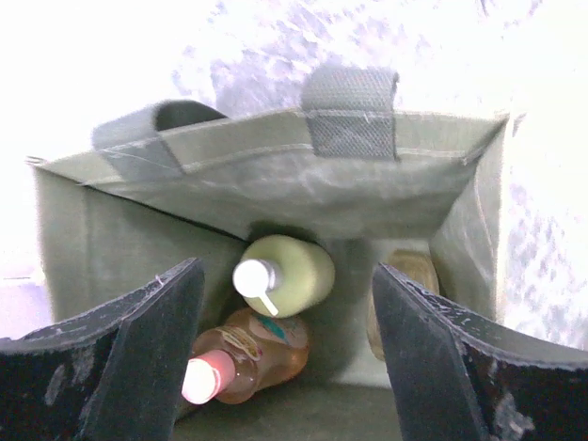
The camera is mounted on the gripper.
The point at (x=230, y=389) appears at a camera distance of 28 centimeters.
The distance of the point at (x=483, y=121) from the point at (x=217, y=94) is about 44 centimeters.
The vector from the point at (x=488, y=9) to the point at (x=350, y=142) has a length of 38 centimeters.
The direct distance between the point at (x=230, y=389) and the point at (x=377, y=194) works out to 18 centimeters.
